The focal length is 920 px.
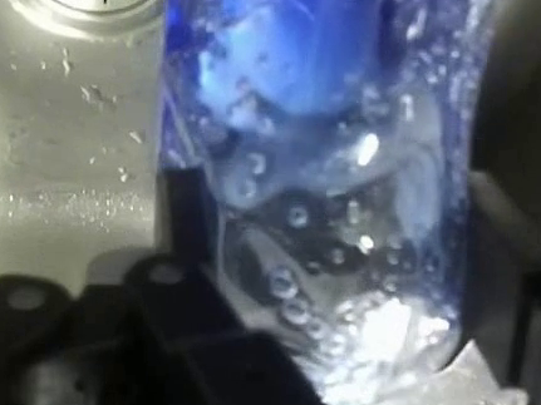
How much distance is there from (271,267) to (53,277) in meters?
0.631

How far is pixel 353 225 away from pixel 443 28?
0.034 meters

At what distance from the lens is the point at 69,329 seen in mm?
118

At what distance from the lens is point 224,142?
14.8cm

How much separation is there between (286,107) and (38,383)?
2.36 inches

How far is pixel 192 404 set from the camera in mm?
98

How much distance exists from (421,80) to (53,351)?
0.238 feet

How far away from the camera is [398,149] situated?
149mm

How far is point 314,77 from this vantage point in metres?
0.146

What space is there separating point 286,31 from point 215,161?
24 millimetres

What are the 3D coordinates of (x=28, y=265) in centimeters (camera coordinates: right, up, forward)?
(-20.1, -5.2, 75.2)

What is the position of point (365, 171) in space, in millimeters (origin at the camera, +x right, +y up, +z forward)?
(15, 5, 149)

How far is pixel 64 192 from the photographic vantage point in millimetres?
760

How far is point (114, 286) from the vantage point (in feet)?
0.425

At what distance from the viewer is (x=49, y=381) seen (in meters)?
0.113

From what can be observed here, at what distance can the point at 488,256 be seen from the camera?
153 millimetres

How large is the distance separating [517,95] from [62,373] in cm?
48.9

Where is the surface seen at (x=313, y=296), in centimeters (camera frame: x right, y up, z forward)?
(0.6, -1.5, 15.0)
